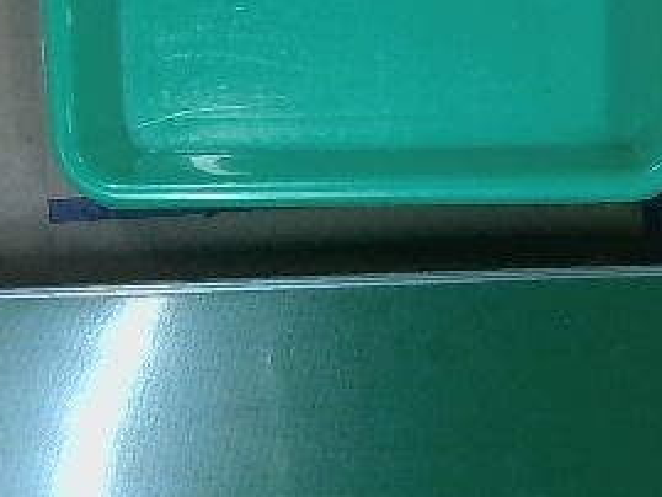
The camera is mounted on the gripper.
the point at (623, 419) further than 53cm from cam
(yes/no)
no

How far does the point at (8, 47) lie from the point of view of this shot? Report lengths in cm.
about 49.4cm

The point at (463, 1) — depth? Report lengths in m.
about 0.455m

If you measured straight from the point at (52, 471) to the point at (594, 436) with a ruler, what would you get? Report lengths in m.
about 0.196m

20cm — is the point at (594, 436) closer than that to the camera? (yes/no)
no

